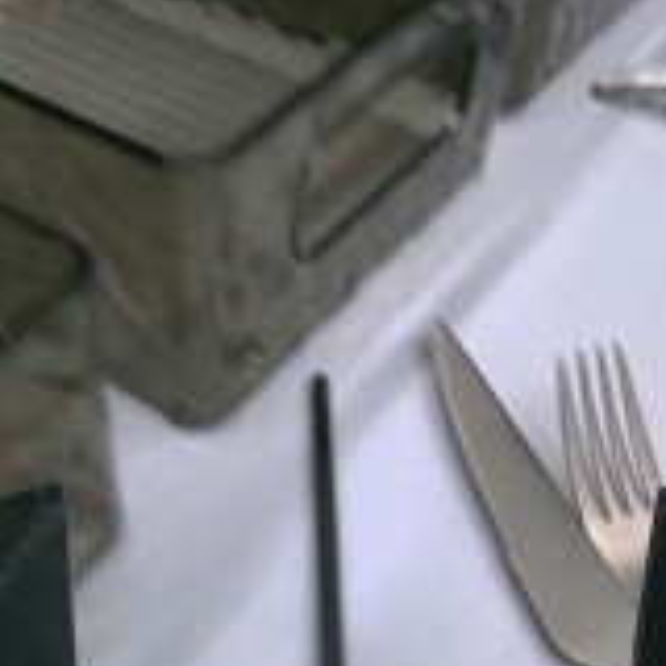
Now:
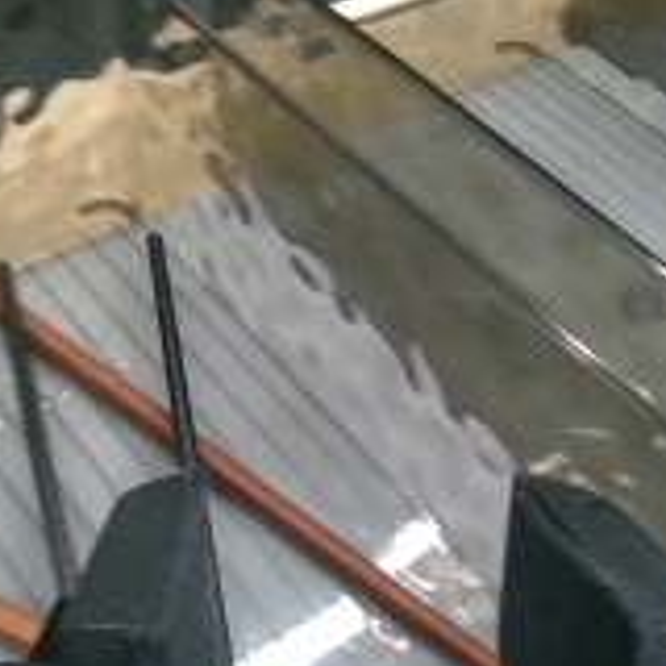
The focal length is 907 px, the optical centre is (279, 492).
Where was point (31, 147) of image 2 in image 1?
out of view
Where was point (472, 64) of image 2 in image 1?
out of view
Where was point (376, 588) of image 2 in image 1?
out of view
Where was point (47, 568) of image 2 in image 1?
out of view
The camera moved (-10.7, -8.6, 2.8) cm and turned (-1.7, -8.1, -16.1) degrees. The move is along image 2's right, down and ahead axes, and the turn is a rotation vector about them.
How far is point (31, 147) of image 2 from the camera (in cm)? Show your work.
In image 1: out of view, so can't triangulate
Depth by eye ≈ 24.8 cm
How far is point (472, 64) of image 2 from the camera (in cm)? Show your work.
In image 1: out of view, so can't triangulate
Depth by eye ≈ 33.3 cm
